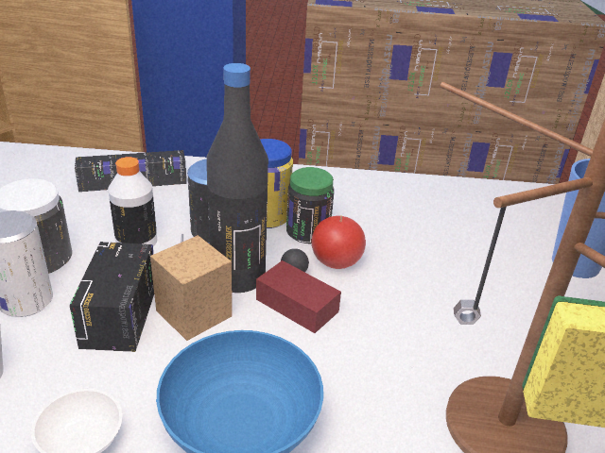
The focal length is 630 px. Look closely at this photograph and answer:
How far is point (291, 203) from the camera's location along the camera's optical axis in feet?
3.002

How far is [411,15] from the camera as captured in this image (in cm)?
171.8

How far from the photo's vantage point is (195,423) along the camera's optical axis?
0.659 metres

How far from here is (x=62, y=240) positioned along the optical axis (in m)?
0.848

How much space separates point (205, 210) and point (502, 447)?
49.3 centimetres

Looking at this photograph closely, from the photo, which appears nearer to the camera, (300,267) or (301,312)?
(301,312)

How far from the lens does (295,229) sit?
0.932 metres

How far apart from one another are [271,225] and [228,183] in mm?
225

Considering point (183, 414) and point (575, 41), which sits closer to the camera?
point (183, 414)

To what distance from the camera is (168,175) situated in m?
1.051

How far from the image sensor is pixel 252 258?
32.26 inches

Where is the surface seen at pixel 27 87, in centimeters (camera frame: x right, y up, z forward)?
(-73.7, 37.4, 167.9)

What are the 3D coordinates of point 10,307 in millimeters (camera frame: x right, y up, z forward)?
(-359, -99, 770)

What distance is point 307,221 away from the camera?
91.5cm

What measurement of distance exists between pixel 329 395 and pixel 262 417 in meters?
0.083

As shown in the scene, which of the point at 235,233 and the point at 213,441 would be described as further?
the point at 235,233

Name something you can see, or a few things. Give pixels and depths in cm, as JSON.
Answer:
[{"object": "bottle", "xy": [238, 185], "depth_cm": 74.9}, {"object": "nut", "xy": [469, 317], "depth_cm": 53.4}, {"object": "can", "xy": [22, 266], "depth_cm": 74.2}, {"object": "box", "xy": [149, 165], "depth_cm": 103.3}]

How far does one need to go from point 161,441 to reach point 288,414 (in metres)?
0.135
